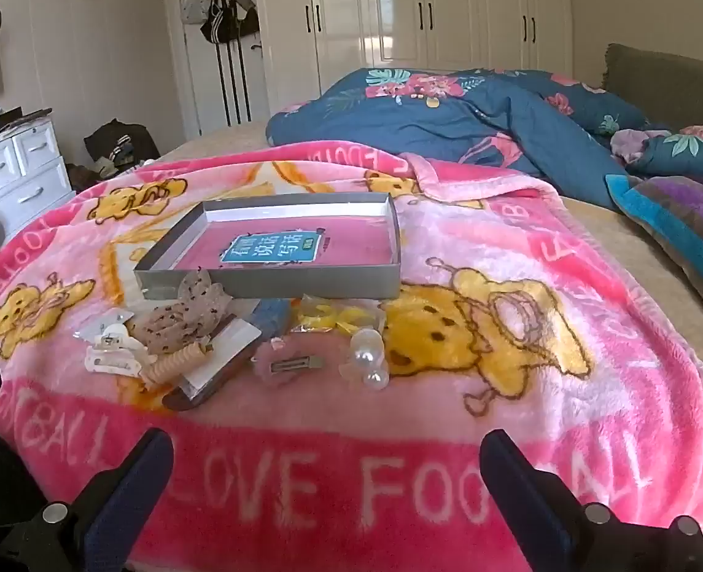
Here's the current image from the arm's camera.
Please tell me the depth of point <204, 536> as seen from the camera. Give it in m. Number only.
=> 0.190
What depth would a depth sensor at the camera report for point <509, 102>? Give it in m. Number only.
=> 0.663
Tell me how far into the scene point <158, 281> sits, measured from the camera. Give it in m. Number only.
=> 0.392
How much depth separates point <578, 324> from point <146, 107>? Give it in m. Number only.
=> 2.196
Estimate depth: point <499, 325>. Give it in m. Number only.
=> 0.339
